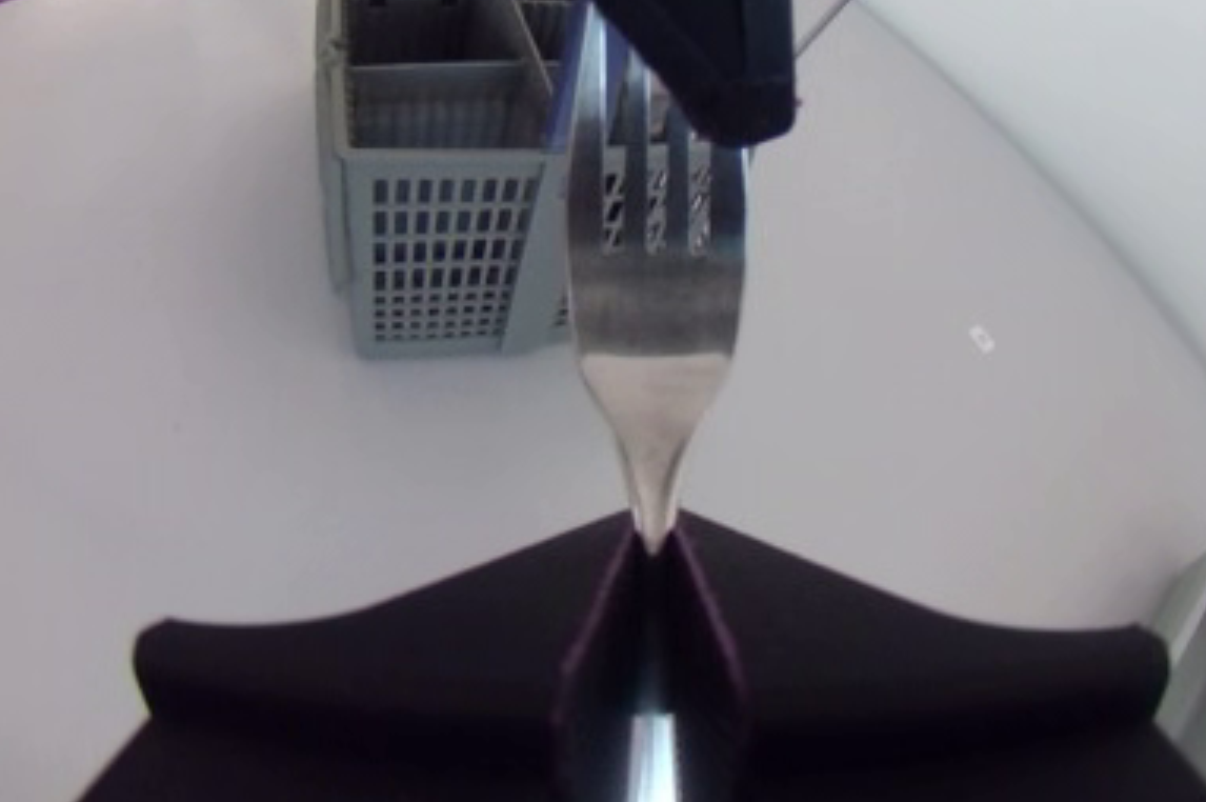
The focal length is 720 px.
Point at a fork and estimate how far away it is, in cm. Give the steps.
Position in the image: (661, 276)
Edges: (569, 284), (743, 284)
Size in the image = 743 − 569 = 174 px
Physical size ≈ 2.4 cm
Depth = focal length × physical size ÷ size in the image = 720 × 2.4 ÷ 174 = 9.9 cm
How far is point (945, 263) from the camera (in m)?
0.454
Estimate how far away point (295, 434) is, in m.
0.258
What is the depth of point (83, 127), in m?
0.303
